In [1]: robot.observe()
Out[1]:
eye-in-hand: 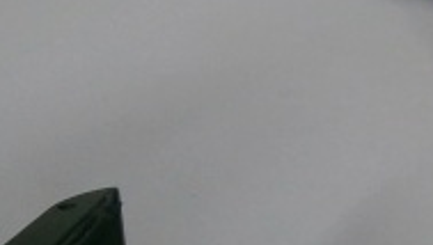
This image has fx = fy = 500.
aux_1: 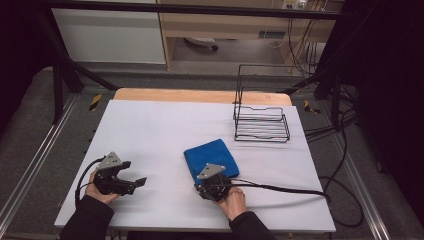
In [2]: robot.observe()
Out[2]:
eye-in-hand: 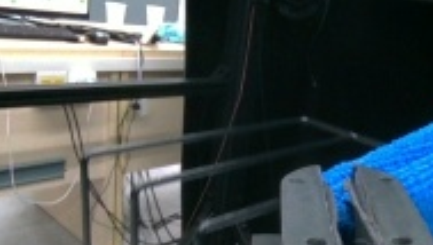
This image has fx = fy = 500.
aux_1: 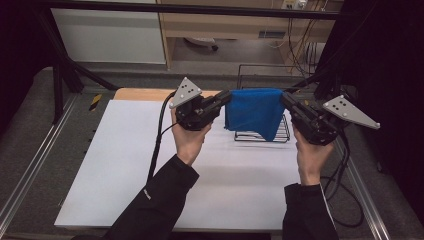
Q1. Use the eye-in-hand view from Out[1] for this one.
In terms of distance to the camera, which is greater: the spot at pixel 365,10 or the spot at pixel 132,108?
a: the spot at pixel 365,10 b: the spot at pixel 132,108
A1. a

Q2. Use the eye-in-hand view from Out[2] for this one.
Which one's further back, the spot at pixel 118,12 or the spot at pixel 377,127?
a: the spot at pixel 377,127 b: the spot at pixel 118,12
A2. b

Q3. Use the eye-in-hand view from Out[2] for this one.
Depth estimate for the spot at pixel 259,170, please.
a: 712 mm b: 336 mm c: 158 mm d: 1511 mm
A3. d

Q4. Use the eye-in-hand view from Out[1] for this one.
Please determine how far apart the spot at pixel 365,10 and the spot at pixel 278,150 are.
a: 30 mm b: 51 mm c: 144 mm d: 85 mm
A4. d

